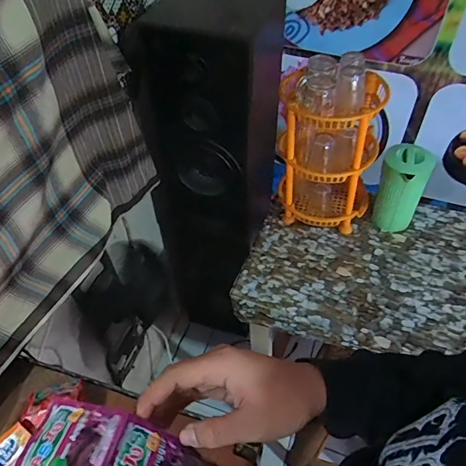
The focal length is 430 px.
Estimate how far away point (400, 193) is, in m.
0.979
